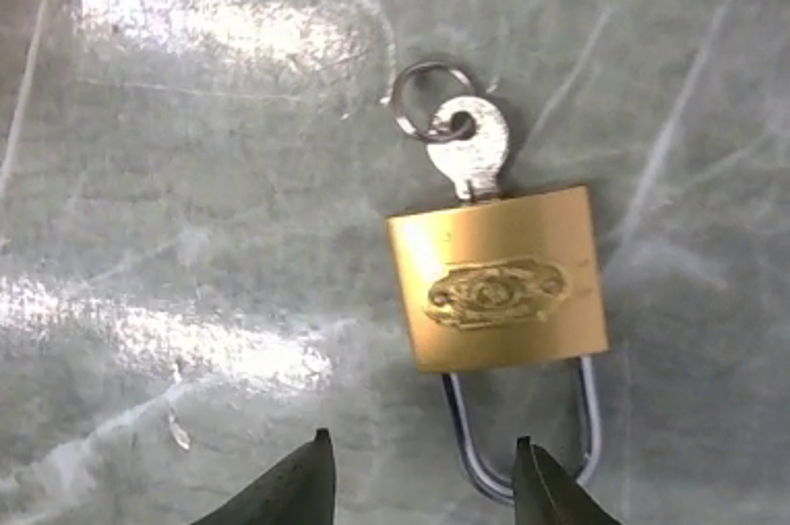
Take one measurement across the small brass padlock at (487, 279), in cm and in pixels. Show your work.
Real size ≈ 3.6 cm
Edges: (401, 291), (596, 265)
Size in pixels = √((596 − 401)² + (291 − 265)²) = 197 px
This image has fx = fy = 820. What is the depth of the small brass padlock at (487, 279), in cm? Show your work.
Depth = focal length × real size ÷ size in pixels = 820 × 3.6 ÷ 197 = 15.0 cm
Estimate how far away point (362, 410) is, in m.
0.172
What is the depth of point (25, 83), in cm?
15.7
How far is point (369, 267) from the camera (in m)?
0.160
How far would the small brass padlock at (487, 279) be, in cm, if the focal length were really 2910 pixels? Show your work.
Depth = focal length × real size ÷ size in pixels = 2910 × 3.6 ÷ 197 = 53.2 cm
